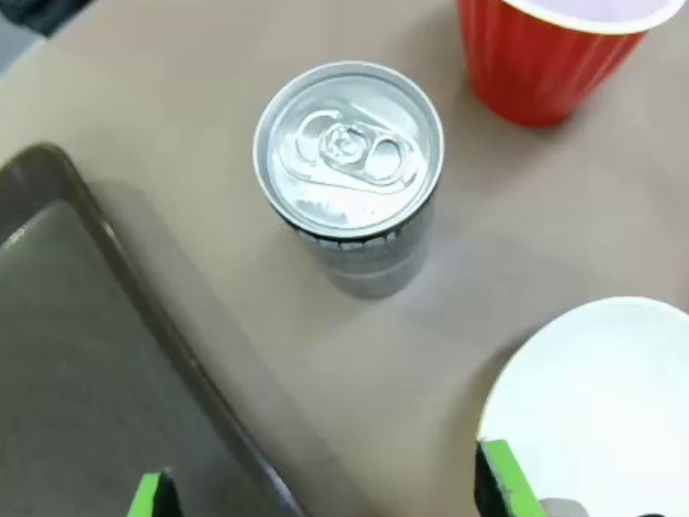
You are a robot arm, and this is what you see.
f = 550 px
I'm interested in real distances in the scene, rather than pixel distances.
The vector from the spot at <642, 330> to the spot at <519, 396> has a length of 6.3cm.
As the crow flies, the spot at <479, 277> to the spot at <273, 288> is 9.5cm.
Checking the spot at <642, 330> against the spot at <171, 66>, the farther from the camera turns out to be the spot at <171, 66>.
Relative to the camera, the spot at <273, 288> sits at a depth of 24.7cm.
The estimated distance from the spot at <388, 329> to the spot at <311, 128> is 10.9cm.
